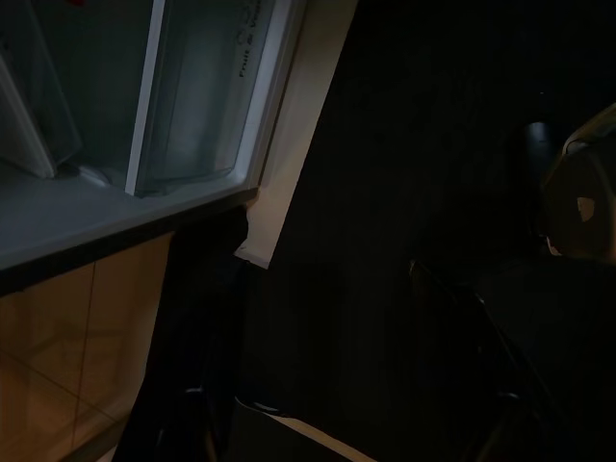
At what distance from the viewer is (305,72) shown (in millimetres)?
631

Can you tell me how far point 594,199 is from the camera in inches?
11.40

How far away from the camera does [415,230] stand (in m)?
0.623

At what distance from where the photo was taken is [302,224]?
67.9 cm

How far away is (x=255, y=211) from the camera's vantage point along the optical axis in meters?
0.706

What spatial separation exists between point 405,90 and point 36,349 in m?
1.066

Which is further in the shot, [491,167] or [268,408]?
[268,408]

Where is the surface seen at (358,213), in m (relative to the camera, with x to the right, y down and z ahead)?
(0.076, -0.028, 0.644)

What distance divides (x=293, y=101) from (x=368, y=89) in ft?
0.410

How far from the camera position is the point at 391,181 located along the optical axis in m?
0.618

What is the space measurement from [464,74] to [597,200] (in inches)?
13.26

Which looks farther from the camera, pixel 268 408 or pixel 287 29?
pixel 268 408

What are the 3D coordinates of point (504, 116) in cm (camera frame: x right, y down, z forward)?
(26.8, -15.8, 54.2)

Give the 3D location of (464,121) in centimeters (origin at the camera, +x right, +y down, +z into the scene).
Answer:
(22.1, -15.8, 56.7)

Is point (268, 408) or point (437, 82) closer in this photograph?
point (437, 82)

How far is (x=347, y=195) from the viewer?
0.644 meters

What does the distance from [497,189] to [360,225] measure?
0.211 metres

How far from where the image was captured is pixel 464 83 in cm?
55.7

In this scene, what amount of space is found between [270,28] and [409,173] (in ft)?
0.958

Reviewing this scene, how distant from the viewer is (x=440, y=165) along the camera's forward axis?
0.591 meters

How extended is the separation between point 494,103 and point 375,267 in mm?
300
